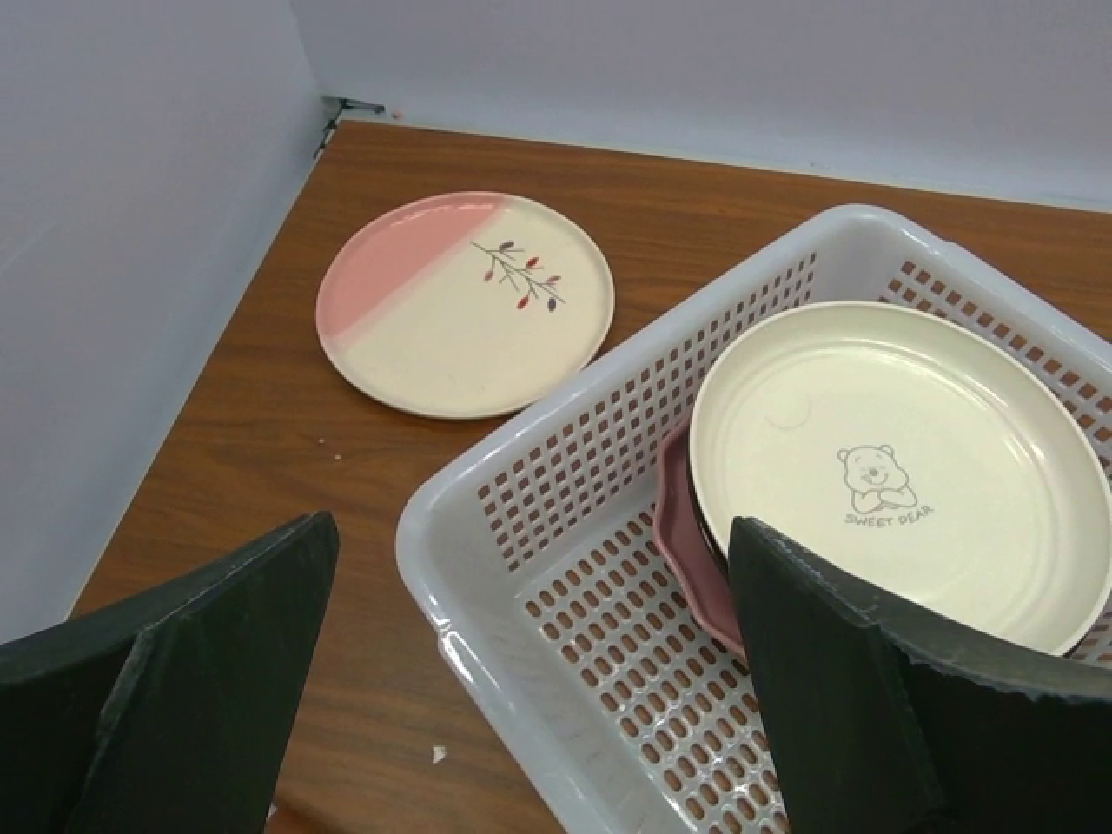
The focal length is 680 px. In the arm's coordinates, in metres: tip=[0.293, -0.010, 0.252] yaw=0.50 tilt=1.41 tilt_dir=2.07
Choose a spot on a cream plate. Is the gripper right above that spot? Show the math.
Cream plate: at (464, 303)
Spot straight below the gripper: (546, 691)
Error right in the image ≈ -0.062 m
Error up in the image ≈ 0.274 m
Image right, in the arm's axes = (cos(yaw), sin(yaw)) = (cos(0.50), sin(0.50)) = (0.878, 0.479)
Image up, in the arm's axes = (-sin(yaw), cos(yaw)) = (-0.479, 0.878)
Move = error right × image right + error up × image up = -0.062 × (0.878, 0.479) + 0.274 × (-0.479, 0.878) = (-0.186, 0.211) m
Target = tip + move = (0.293, -0.010) + (-0.186, 0.211) = (0.107, 0.201) m
Length of the move = √((-0.186)² + 0.211²) = 0.281 m
Lined up (within 0.02 m)? 0.281 ≥ 0.02, so no
